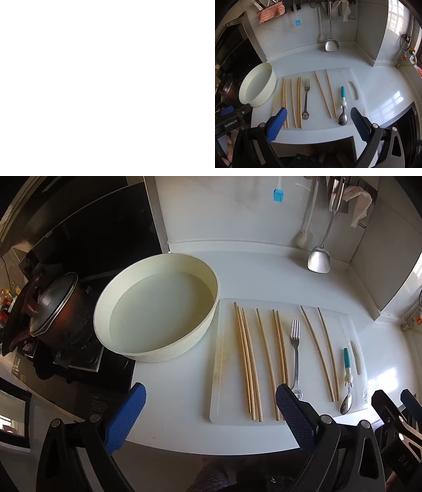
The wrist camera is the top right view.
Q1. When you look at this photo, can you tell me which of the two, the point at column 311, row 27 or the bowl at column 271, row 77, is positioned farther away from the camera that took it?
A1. The point at column 311, row 27.

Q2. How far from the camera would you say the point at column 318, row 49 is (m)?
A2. 0.545 m.

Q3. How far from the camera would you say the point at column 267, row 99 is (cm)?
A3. 34.7 cm.

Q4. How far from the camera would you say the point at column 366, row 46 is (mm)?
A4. 414 mm.

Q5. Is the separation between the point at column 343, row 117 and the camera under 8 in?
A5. Nope.

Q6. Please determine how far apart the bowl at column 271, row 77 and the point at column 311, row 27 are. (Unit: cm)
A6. 40.7 cm.

